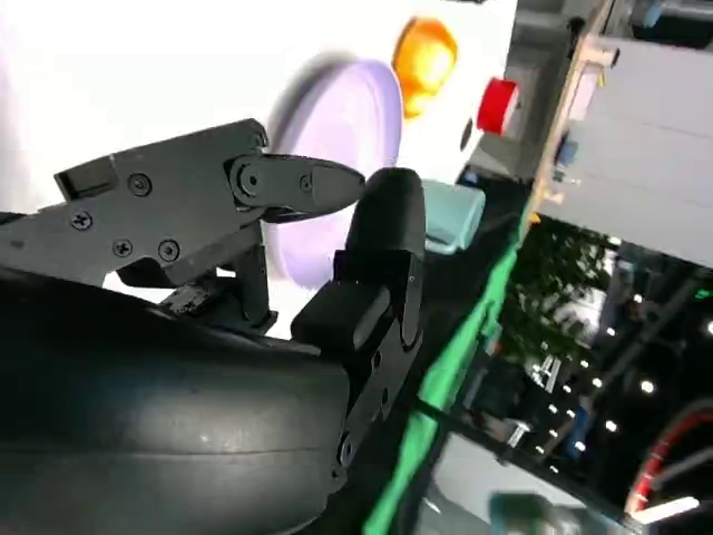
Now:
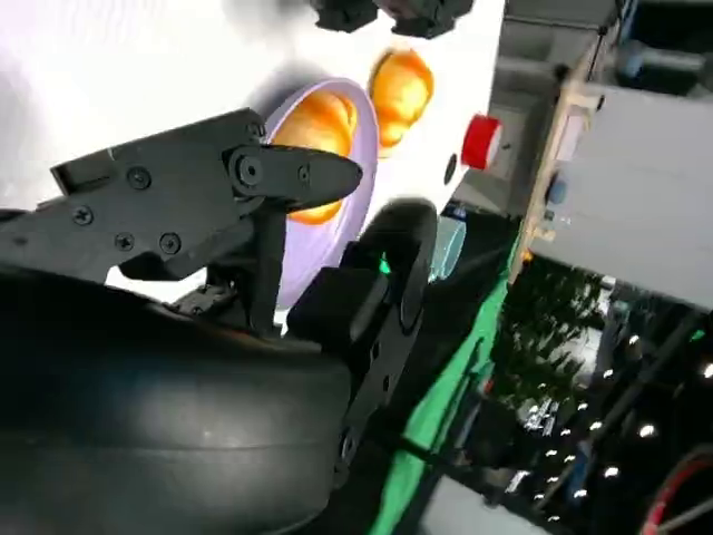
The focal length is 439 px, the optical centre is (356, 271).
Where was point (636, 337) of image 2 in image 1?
[640, 297]
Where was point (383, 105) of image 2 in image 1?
[408, 76]
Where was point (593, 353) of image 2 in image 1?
[596, 313]
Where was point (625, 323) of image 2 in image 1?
[630, 283]
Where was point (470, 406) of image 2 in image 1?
[479, 366]
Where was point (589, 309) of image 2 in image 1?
[594, 269]
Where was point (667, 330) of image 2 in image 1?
[672, 290]
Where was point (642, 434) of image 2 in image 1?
[642, 389]
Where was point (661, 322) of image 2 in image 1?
[665, 282]
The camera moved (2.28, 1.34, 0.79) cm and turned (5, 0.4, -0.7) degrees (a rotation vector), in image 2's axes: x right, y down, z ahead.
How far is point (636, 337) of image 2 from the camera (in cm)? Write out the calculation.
Match in image 1: (640, 297)
Lens distortion: small
With the camera's turn undone = (640, 297) rotated by (-5, -0.4, 0.7) degrees = (638, 339)
Parallax in x = 638 − 636 = 2 px, too small to triangulate
Depth ≈ 447.4 cm
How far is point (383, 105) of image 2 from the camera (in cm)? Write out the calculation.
Match in image 1: (408, 76)
Lens distortion: small
With the camera's turn undone = (408, 76) rotated by (-5, -0.4, 0.7) degrees = (405, 121)
Parallax in x = 405 − 383 = 22 px
Pixels from centre = 405 − 356 = 49 px
Depth = (focal length × move right − pixels from centre × move ahead) ÷ parallax = (439 × 2.28 − 49 × 0.79) ÷ 22 = (1000.92 − 38.71) ÷ 22 = 962.21 ÷ 22 = 43.7 cm
